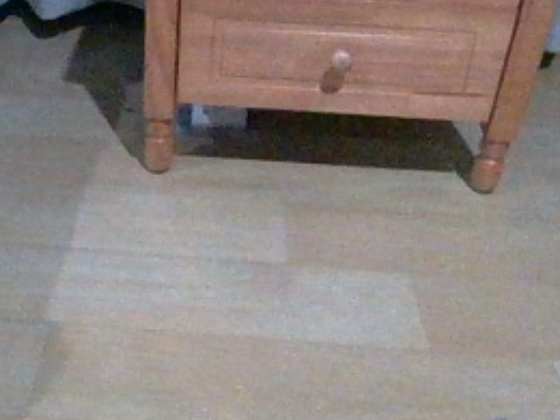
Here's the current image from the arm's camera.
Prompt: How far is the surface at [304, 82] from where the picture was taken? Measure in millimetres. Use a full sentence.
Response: The camera sees the surface at [304, 82] at a depth of 1018 mm.

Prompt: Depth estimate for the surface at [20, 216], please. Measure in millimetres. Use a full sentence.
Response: The surface at [20, 216] sits 951 mm from the camera.

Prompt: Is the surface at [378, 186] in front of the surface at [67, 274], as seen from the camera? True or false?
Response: False.

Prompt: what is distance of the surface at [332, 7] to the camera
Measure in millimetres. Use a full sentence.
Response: The camera sees the surface at [332, 7] at a depth of 968 mm.

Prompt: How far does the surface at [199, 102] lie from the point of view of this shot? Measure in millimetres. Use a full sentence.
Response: Along the camera's viewing axis, the surface at [199, 102] is 1022 mm out.

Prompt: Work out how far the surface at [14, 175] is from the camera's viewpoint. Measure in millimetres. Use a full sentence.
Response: The scene depth at the surface at [14, 175] is 1017 mm.

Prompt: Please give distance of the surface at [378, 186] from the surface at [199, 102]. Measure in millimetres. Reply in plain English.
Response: Straight-line distance, the surface at [378, 186] to the surface at [199, 102]: 246 mm.

